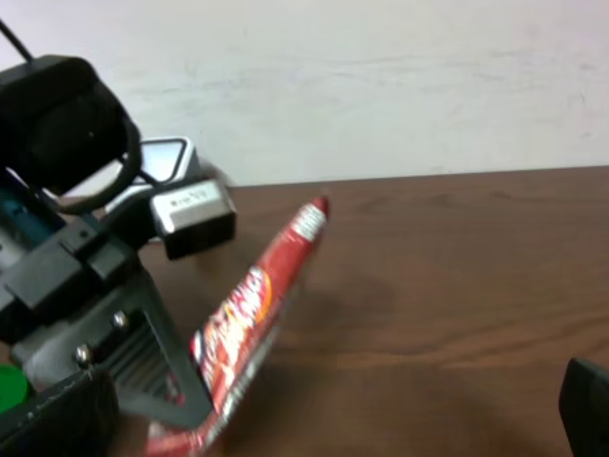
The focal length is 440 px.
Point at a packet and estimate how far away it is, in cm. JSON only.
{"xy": [244, 333], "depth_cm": 21.9}
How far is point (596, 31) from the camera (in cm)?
50.8
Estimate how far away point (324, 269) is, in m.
0.425
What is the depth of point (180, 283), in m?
0.430
